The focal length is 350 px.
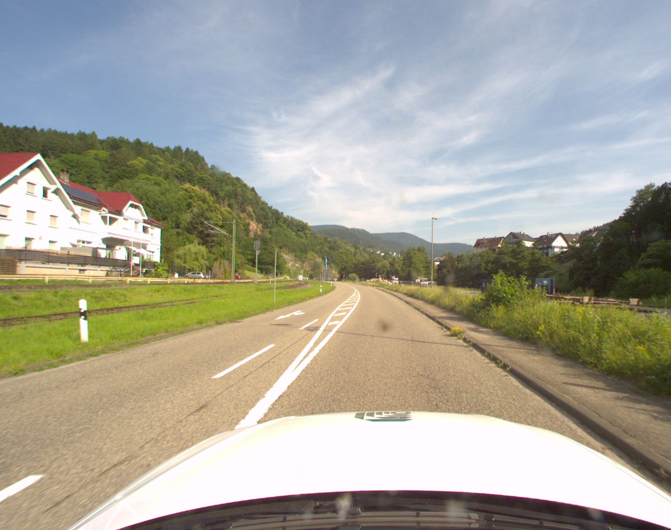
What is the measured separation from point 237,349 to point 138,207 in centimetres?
5063

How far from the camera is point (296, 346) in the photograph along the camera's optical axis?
8.38 meters

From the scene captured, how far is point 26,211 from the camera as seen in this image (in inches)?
1474

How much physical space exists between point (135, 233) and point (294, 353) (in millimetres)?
51472

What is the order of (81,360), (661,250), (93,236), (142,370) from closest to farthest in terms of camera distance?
(142,370) < (81,360) < (93,236) < (661,250)

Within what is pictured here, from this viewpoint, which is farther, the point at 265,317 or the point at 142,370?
the point at 265,317

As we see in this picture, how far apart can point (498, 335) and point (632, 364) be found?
14.7 feet

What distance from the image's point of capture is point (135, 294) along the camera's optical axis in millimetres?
24283

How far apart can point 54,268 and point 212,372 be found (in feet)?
126

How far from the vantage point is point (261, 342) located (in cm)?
927

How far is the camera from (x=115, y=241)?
49.3 m

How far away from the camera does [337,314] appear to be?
17061mm

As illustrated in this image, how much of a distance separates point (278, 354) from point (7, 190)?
133 feet

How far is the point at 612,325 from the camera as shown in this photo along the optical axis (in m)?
5.83

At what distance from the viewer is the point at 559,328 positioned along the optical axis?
21.8 ft

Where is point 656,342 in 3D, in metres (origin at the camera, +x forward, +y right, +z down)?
(4.53, 4.80, 1.13)

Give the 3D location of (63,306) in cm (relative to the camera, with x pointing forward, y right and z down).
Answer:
(1769, -1239, 198)

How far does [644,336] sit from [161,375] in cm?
796

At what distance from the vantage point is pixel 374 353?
289 inches

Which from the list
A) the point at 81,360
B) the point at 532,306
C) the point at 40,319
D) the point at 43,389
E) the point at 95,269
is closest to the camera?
the point at 43,389

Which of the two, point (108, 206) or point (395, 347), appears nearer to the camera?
point (395, 347)

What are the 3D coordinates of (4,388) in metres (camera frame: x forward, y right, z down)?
(5.88, -4.97, 1.89)

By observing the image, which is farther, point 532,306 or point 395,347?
point 532,306
